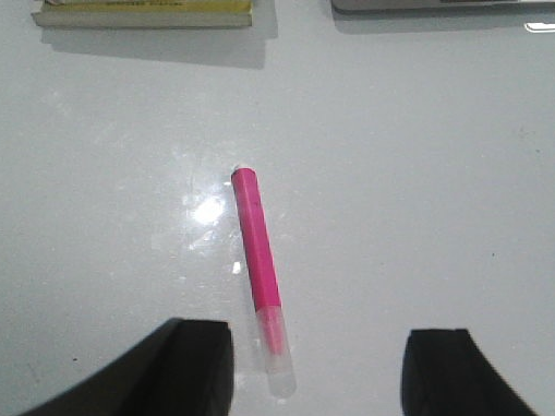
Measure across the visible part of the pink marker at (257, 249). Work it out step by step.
Actual span ≈ 14.0 cm
Endpoints: (242, 166), (284, 396)
Apparent span = sqrt((284 - 242)^2 + (396 - 166)^2) = 234 px
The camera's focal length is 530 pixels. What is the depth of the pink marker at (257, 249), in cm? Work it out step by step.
Distance = focal length * actual span / apparent span = 530 * 14.0 / 234 = 31.7 cm
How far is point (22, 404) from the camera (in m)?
0.281
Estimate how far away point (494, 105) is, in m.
0.392
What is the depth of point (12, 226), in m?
0.323
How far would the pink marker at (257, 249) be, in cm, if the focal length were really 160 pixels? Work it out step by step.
Distance = focal length * actual span / apparent span = 160 * 14.0 / 234 = 9.6 cm
